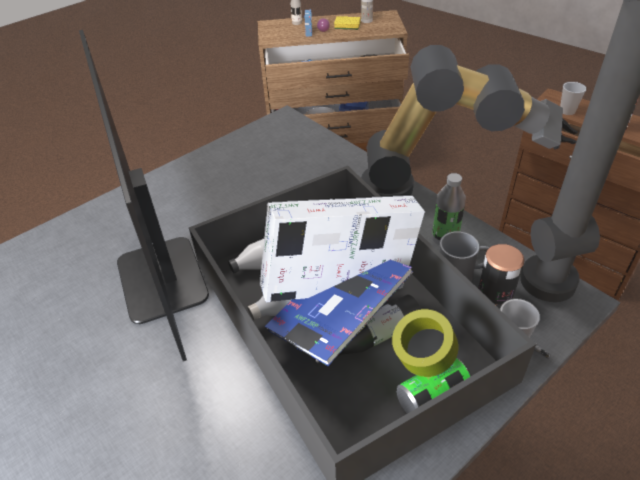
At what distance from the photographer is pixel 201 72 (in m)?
3.786

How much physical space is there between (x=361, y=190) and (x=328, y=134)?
0.399 meters

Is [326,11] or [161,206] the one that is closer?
[161,206]

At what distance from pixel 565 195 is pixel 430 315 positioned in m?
0.333

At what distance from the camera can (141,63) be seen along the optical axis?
391.1 cm

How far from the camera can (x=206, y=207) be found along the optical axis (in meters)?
1.445

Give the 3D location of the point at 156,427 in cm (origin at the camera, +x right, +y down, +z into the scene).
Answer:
(-29.1, 33.4, 101.8)

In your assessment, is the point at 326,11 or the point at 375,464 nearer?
the point at 375,464

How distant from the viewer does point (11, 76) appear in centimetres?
384.8

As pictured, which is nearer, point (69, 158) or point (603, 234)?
point (603, 234)

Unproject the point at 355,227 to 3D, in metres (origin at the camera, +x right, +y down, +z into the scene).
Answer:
(0.063, -0.022, 1.022)

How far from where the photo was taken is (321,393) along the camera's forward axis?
3.447 feet

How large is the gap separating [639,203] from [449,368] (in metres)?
1.369

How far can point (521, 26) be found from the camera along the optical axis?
4.011m

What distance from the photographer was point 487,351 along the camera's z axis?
110.0 cm

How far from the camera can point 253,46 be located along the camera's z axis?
13.225 ft

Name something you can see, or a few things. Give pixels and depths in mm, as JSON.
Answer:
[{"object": "monitor", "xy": [133, 263], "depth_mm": 1299}, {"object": "box", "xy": [333, 242], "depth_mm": 1028}]

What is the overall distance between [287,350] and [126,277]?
0.416m
